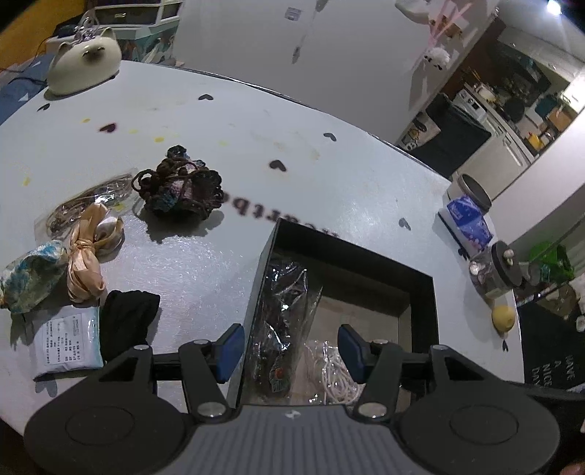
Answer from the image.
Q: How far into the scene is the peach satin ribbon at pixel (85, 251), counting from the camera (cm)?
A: Around 20.9 centimeters.
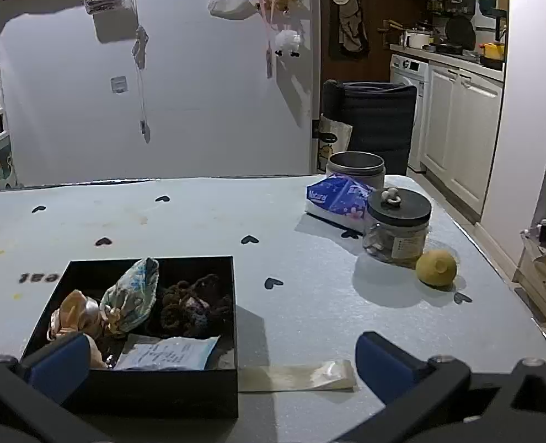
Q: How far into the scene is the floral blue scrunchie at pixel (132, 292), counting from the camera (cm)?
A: Around 37.8 centimeters.
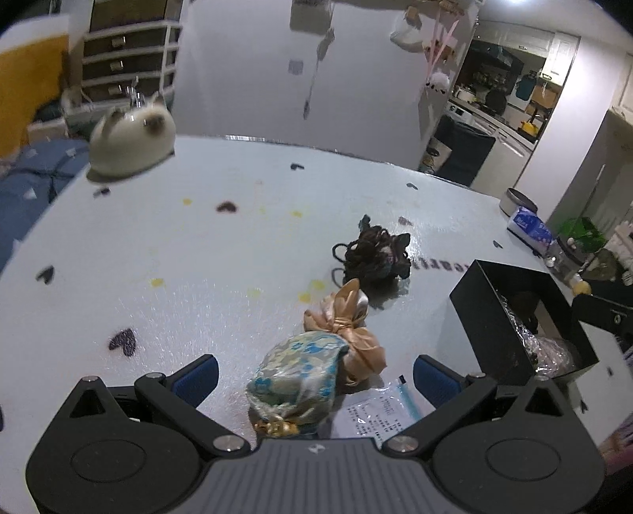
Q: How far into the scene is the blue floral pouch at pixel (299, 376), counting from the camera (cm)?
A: Around 19.3 centimeters.
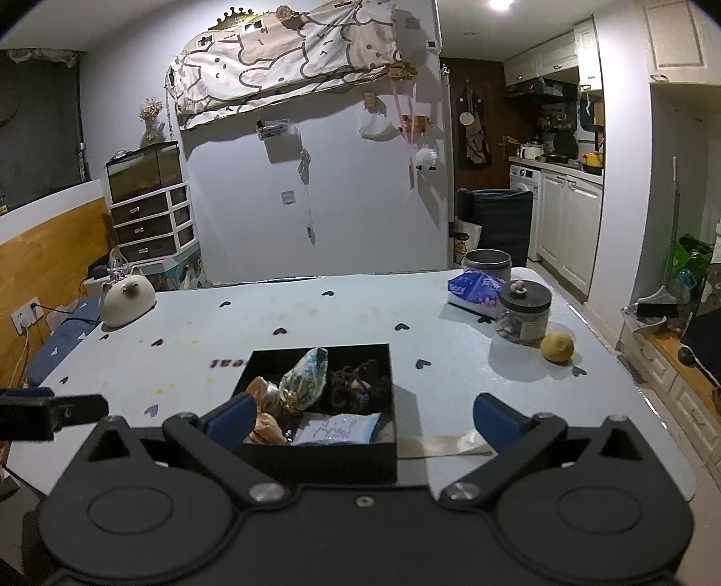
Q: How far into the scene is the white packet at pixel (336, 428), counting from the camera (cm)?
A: Around 35.3 centimeters.
